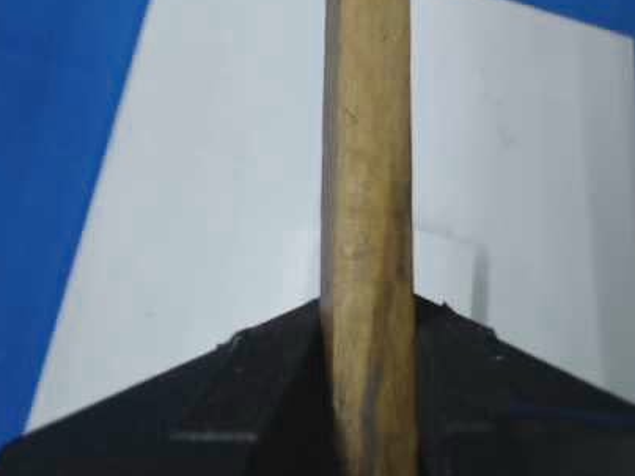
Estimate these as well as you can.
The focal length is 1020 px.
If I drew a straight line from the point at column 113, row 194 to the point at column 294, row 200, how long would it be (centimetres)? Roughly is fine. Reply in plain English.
Straight-line distance, the point at column 113, row 194 to the point at column 294, row 200: 7 centimetres.
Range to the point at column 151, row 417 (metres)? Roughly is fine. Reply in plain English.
The depth of the point at column 151, row 417 is 0.09 metres.
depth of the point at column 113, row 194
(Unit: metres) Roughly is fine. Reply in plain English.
The camera sees the point at column 113, row 194 at a depth of 0.39 metres.
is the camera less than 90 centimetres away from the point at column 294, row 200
yep
